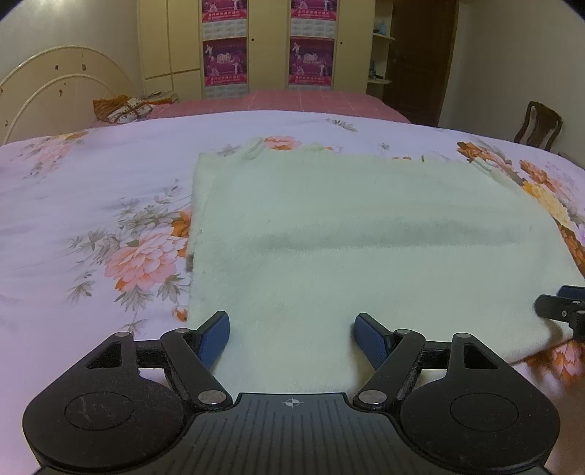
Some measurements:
Prompt: Along the viewing direction, how far away is pixel <478, 303>? Round it. Don't use digits.
Response: Seventeen centimetres.

Prompt: Estimate the camera's range to pixel <129, 84>. Round it. Don't use digits.
Response: One hundred sixty-one centimetres.

Prompt: How much farther away does pixel <288, 50> sit than pixel <82, 160>? Round it. Don't use digits.
Response: One hundred fifty-eight centimetres.

Prompt: I'm trying to tell which is farther from the camera, pixel <338, 324> or pixel <487, 143>.
Response: Pixel <487, 143>.

Prompt: What's the spatial distance between pixel <478, 303> and pixel <487, 143>? Round it. Don't use digits.
Response: Forty-eight centimetres.

Prompt: Judge whether pixel <215, 147> lies more than 60 centimetres away from the camera. Reply YES or NO.
Response: NO.

Prompt: Report the point-to-point distance between pixel <288, 50> and pixel <215, 147>. Round it. Don't use digits.
Response: Two hundred twenty-seven centimetres.

Prompt: how far away is pixel <82, 160> from pixel <129, 84>
Round it. Don't use digits.
Response: Two hundred seven centimetres.

